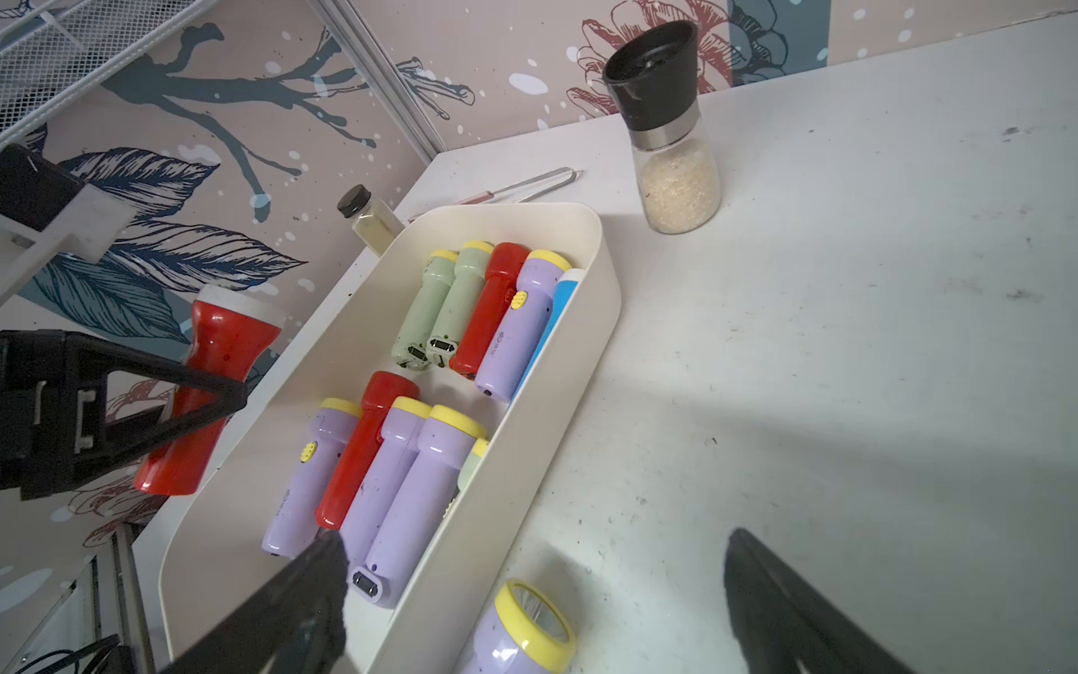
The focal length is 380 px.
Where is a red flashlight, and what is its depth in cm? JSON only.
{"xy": [511, 254], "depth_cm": 34.6}
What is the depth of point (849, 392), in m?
0.206
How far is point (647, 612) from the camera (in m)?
0.195
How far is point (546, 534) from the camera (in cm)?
24.0
